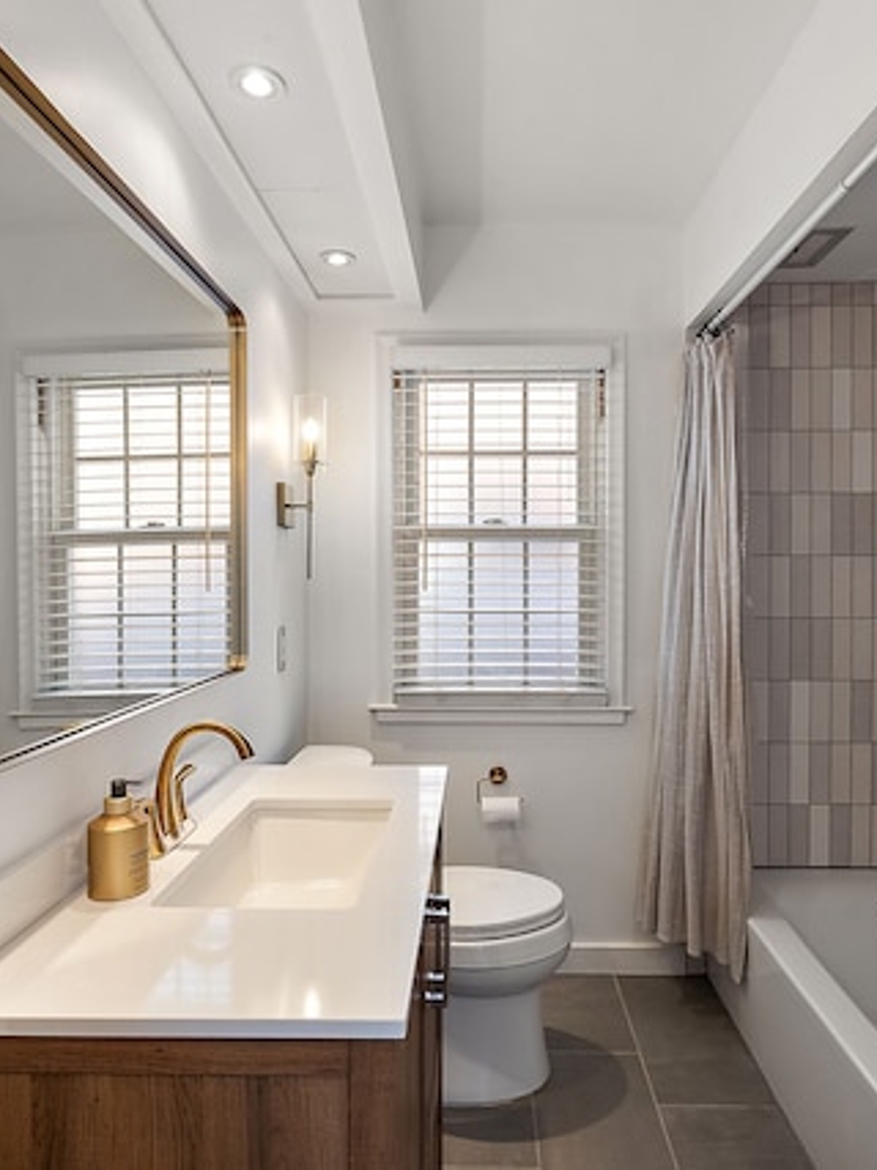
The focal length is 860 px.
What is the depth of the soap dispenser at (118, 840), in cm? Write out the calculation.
Edge pixels: (117, 778), (121, 902)
Actual size ≈ 17.8 cm
Apparent size = sqrt((121 - 117)^2 + (902 - 778)^2) = 124 px
Distance from the camera = focal length * actual size / apparent size = 860 * 17.8 / 124 = 123.5 cm
